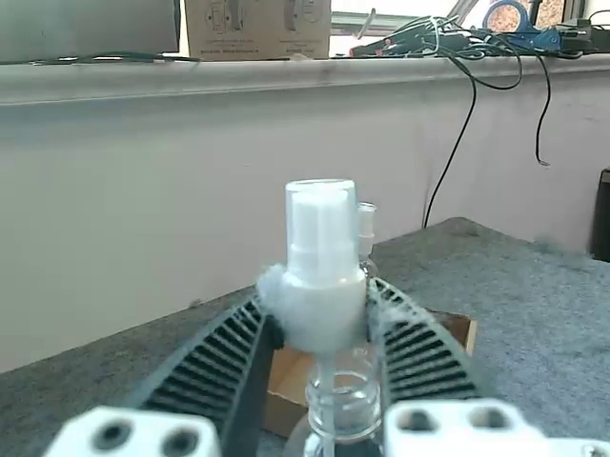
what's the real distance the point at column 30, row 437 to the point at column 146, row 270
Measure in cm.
About 17.5 centimeters apart.
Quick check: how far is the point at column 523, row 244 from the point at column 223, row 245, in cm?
It comes to 47.2 centimeters.
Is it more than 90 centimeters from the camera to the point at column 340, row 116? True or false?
false
